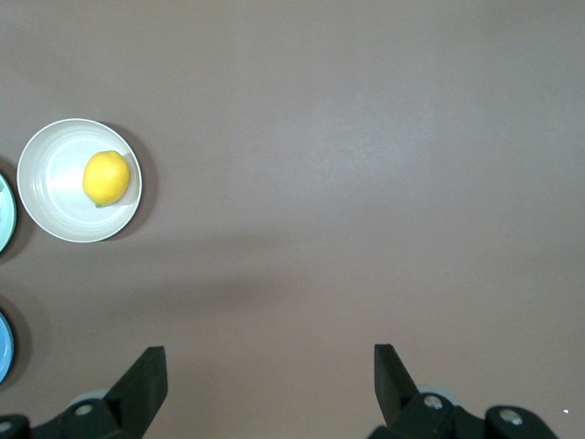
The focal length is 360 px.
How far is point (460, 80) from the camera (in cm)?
58.2
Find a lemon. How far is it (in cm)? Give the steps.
Location: (106, 177)
Edge pixels: (88, 195), (125, 158)
Size in the image = sqrt((125 - 88)**2 + (195 - 158)**2) = 52 px
Actual size ~ 7.9 cm
Depth = focal length * actual size / size in the image = 360 * 7.9 / 52 = 54.7 cm
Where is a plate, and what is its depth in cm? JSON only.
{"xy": [55, 183], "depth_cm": 58.1}
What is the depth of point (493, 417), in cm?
9.7
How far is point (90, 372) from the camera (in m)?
0.62
